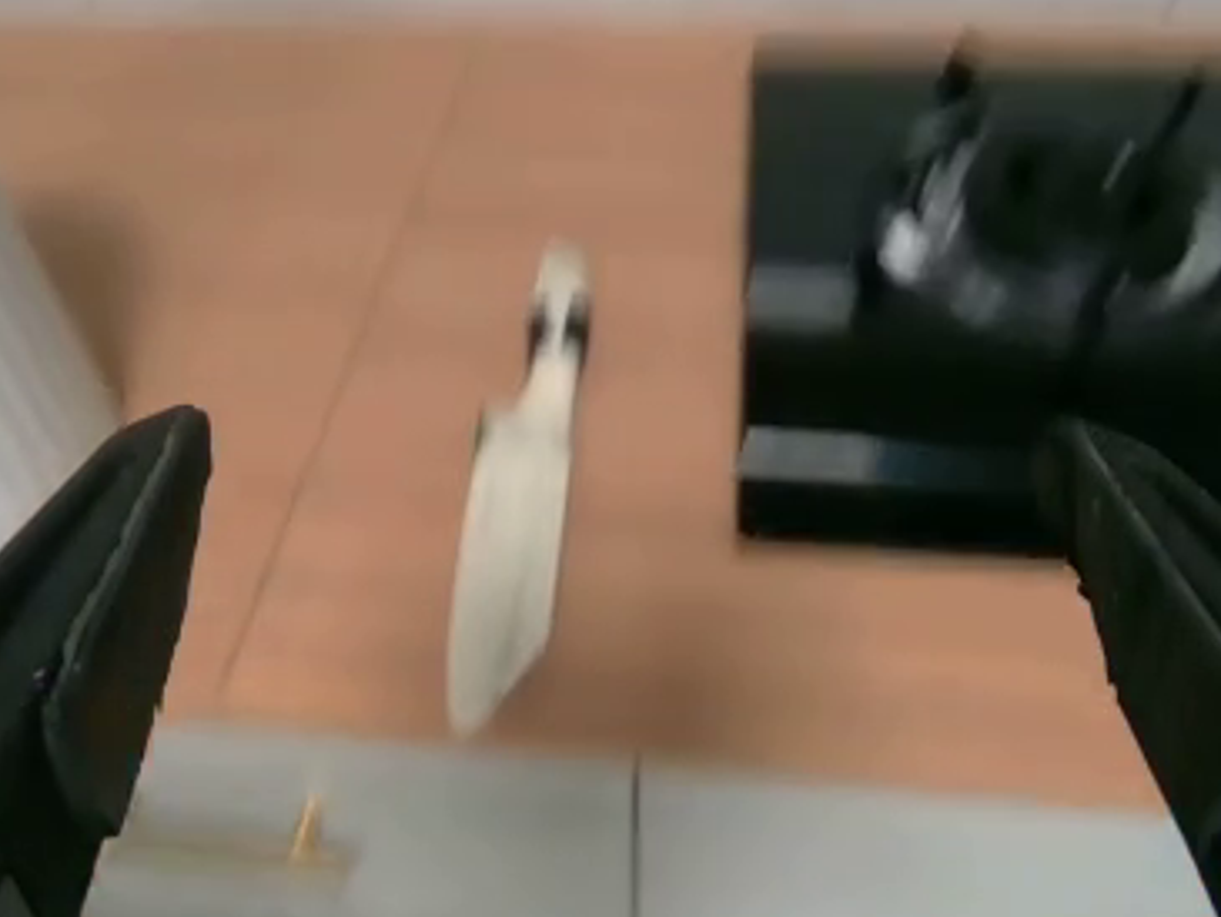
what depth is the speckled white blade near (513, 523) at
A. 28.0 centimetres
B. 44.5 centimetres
B. 44.5 centimetres
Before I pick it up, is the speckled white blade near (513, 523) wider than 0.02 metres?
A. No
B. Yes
B. Yes
